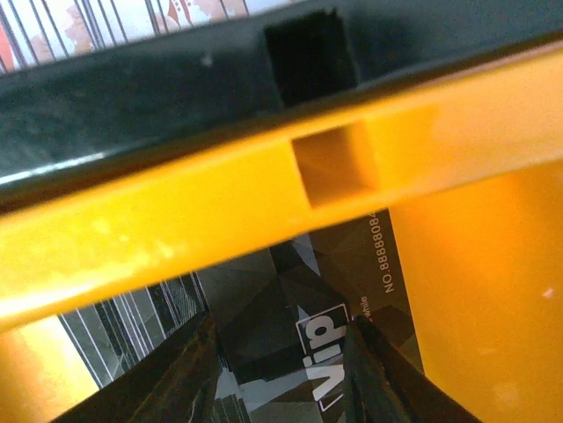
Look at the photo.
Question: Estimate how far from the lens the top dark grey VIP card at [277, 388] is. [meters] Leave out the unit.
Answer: 0.097

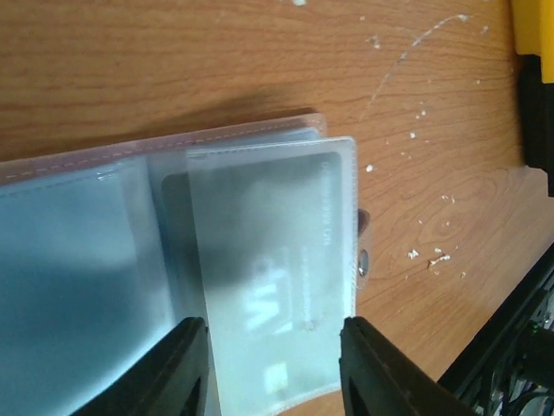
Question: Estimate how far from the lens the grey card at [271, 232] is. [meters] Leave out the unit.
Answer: 0.112

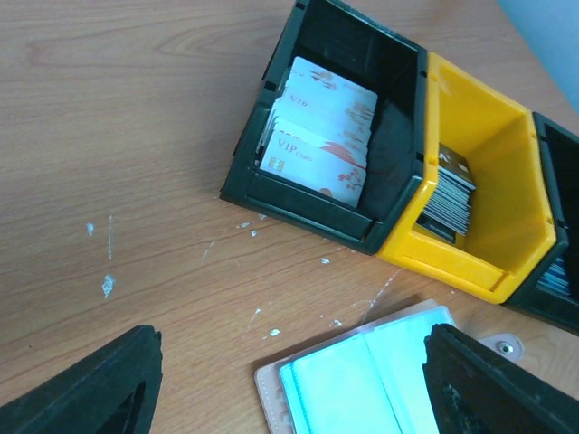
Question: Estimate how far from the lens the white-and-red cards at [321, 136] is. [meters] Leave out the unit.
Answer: 0.296

